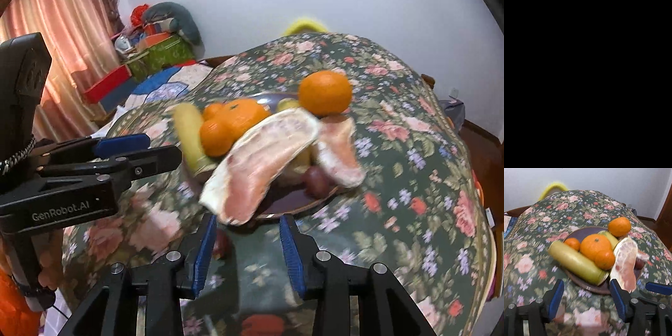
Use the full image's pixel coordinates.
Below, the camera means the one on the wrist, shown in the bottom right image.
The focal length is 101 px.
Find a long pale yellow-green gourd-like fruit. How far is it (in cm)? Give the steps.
Location: (575, 263)
Opposite edges: (550, 245), (603, 281)
Apparent size = √((603 − 550)² + (281 − 245)²) = 64 px
Actual size ≈ 11.1 cm
Depth = focal length × actual size / apparent size = 101 × 11.1 / 64 = 17.5 cm
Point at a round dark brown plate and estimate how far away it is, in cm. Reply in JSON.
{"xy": [592, 289], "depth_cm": 16.4}
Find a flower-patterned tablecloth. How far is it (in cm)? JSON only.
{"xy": [510, 255], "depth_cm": 19.1}
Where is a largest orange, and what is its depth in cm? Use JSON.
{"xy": [595, 247], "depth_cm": 18.1}
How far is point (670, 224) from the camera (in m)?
1.43
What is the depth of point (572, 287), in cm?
17.3
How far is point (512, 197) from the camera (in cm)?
93.3
